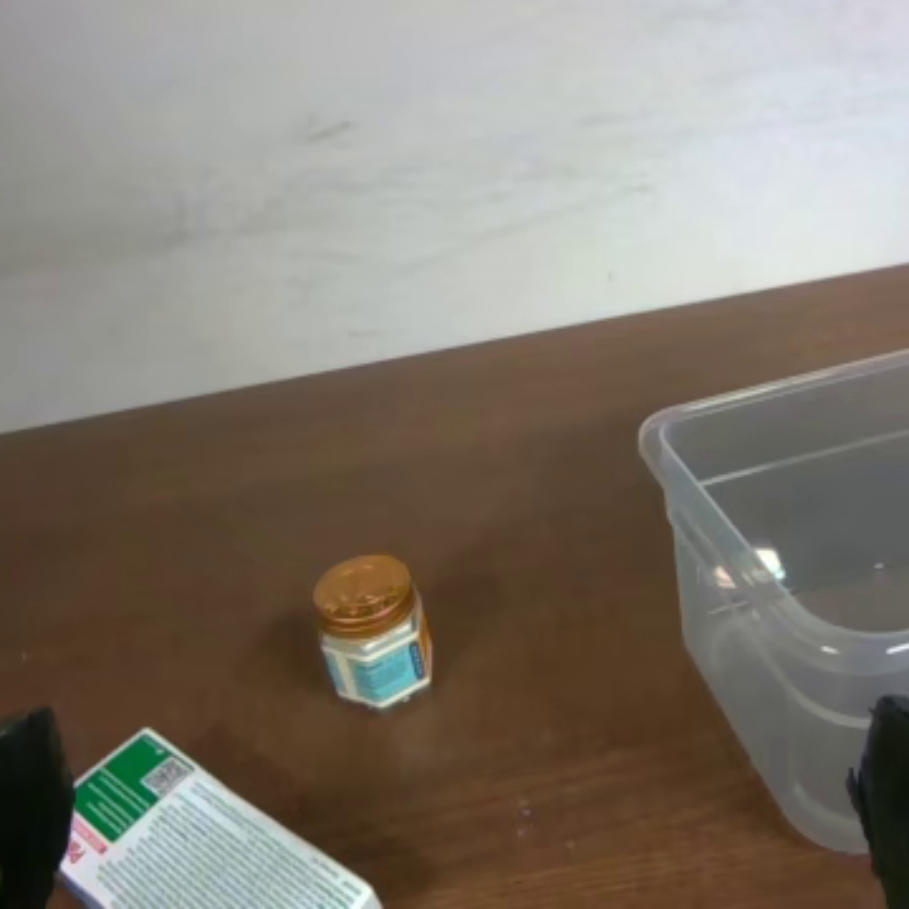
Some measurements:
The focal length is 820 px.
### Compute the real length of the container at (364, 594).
6.1 cm

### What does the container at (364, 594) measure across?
4.0 cm

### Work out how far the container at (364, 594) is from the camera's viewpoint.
31.5 cm

